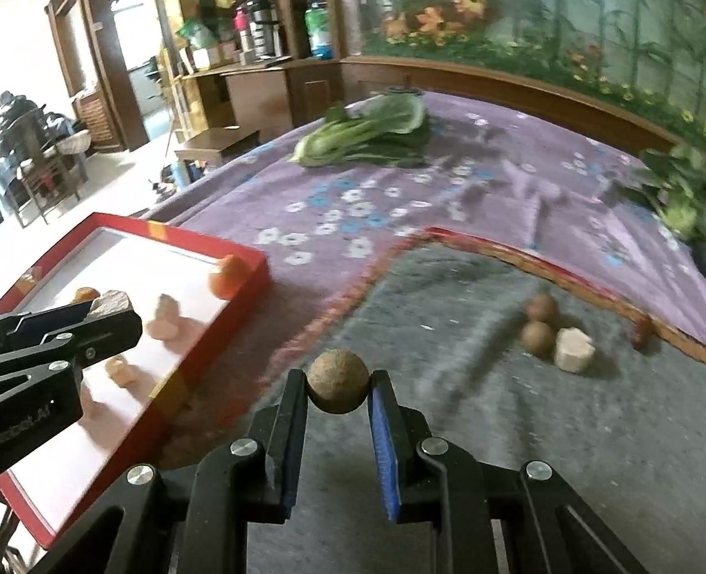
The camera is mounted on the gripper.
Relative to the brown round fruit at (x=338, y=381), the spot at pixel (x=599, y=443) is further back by 0.046 m.
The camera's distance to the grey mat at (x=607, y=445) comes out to 0.154 m.
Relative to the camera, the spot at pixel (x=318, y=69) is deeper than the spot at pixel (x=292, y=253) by 1.001 m.
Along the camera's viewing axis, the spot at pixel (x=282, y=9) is 1.193 m out.
